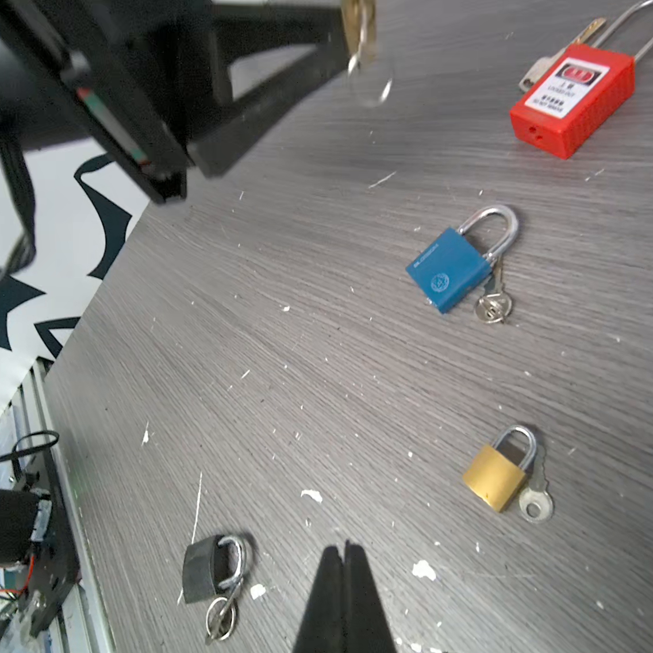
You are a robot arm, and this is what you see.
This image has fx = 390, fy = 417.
Suppose the image is rotated so its right edge becomes the top edge. Would the dark padlock at (216, 554) be below or above the small brass padlock at (492, 477)? below
If this photo were printed on thin paper and viewed through the back against a light, would the small brass padlock at (492, 477) appear to the right or left of the dark padlock at (216, 554)? left
Would shoving the small key at (535, 502) rightward bring it closer to the middle of the picture? no
If the image were rotated by two quarter turns, would the small key at (535, 502) sit on the right or left? left
If the dark padlock at (216, 554) were perfectly sharp in this shot, would any blur on the small key at (535, 502) come from it being in front of the focus or behind the focus? in front of the focus
